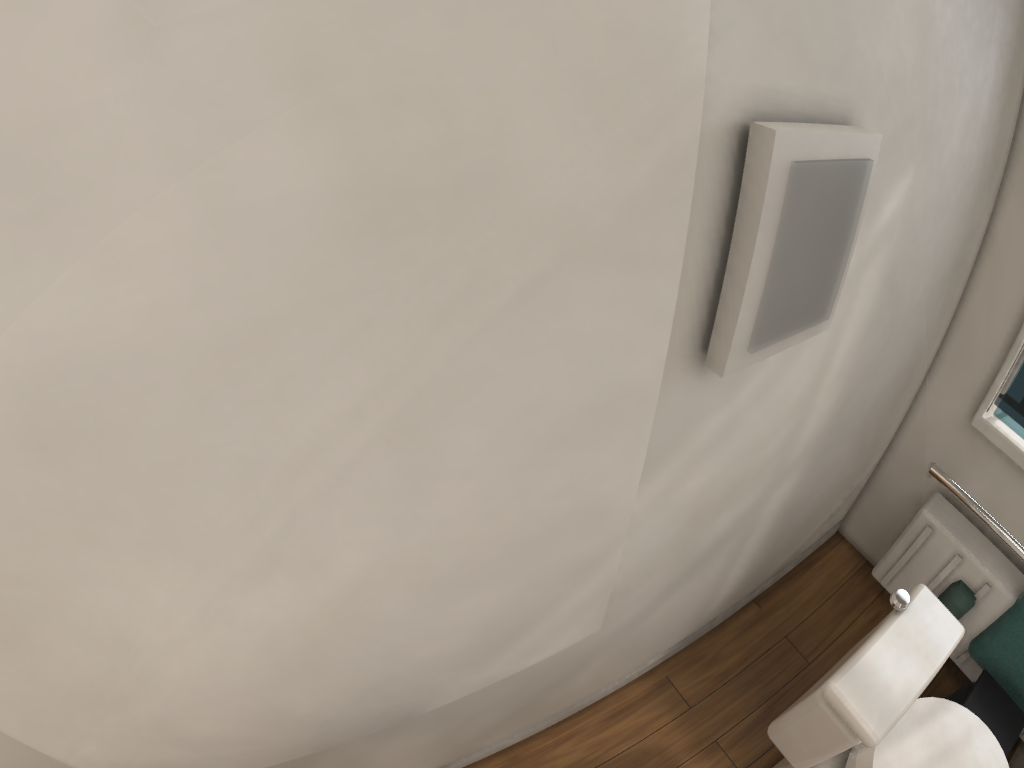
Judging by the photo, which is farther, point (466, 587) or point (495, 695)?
point (495, 695)

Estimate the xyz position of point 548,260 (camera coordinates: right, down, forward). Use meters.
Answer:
(0.025, -0.085, 0.358)

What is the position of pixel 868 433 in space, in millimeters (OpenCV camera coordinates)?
(1017, 141, 1268)

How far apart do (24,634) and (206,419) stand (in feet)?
1.069

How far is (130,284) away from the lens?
0.230 m

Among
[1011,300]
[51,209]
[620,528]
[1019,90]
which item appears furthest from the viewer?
[1011,300]

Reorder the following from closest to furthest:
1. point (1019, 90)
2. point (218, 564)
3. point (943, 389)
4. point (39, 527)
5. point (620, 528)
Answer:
point (39, 527) → point (218, 564) → point (620, 528) → point (1019, 90) → point (943, 389)

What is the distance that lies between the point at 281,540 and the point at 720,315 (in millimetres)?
480

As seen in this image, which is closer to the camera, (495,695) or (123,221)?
(123,221)

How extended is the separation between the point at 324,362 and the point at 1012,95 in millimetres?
1538

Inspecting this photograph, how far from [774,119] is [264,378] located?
20.03 inches

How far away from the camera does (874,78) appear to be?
47.0 cm

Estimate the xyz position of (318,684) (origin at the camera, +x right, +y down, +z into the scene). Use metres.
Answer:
(-0.239, 0.371, 0.550)

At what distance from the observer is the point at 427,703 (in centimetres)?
73.1

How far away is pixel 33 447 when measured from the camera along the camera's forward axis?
23.9cm

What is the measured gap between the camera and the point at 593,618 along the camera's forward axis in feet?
2.678

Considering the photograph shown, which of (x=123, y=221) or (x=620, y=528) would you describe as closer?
(x=123, y=221)

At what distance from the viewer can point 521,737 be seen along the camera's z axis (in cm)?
131.1

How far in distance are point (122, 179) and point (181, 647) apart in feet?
1.420

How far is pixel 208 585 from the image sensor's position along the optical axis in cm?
37.6

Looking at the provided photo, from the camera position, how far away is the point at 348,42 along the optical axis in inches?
8.58

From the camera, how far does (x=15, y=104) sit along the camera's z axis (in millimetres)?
146

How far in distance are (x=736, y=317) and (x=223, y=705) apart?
2.434 ft
